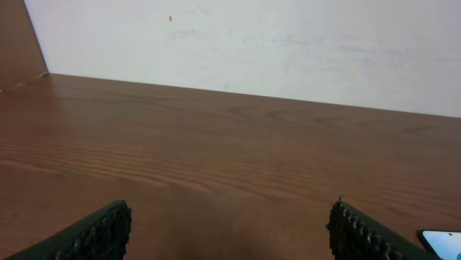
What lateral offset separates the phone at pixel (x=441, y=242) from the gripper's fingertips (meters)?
Estimate: 0.244 meters right.
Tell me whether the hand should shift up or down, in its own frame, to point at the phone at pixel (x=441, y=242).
The gripper should go down.
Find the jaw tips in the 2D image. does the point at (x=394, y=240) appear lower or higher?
The point at (x=394, y=240) is lower in the 2D image.
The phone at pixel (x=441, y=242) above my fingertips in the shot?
No.
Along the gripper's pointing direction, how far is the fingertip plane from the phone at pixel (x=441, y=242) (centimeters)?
11.6 centimeters or so.
